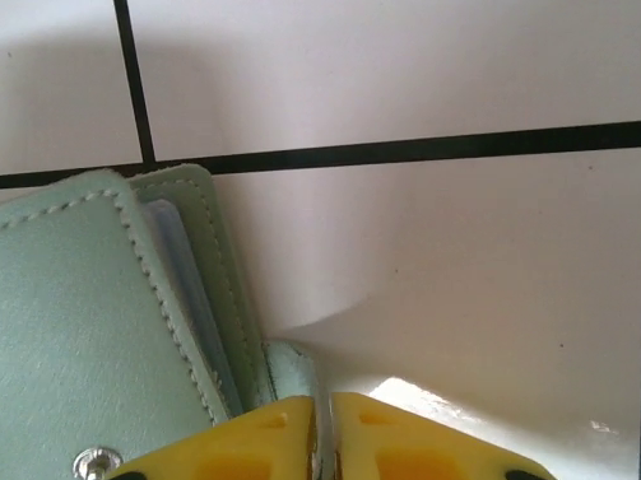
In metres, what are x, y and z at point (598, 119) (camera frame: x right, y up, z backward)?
(0.042, 0.018, -0.076)

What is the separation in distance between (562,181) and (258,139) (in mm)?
57

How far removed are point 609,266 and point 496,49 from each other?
0.129 feet

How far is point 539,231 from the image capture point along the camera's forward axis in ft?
0.28

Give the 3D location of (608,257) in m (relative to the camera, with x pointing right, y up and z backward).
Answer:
(0.046, -0.003, -0.081)

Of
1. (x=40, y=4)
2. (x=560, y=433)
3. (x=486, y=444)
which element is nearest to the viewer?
(x=486, y=444)

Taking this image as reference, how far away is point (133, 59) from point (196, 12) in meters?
0.02

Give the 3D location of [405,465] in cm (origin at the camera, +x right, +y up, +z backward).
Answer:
(1.2, -3.2, -7.1)

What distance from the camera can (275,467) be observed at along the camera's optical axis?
65 mm

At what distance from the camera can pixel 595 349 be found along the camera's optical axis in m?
0.09

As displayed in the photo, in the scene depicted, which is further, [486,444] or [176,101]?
[176,101]

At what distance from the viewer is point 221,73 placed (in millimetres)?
101

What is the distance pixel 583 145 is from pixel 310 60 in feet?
0.16

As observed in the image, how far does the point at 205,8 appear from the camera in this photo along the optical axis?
99mm

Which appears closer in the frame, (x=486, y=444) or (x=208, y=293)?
(x=486, y=444)

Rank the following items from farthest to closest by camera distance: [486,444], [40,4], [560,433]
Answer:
[40,4] → [560,433] → [486,444]

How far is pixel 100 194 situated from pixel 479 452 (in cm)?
7.7

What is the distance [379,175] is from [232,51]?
1.51 inches

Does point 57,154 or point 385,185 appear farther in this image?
point 57,154

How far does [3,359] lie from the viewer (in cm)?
9.8

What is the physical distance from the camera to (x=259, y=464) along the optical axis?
0.07 m

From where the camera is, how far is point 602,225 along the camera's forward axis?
0.262 feet

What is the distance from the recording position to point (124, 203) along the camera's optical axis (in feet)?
0.31
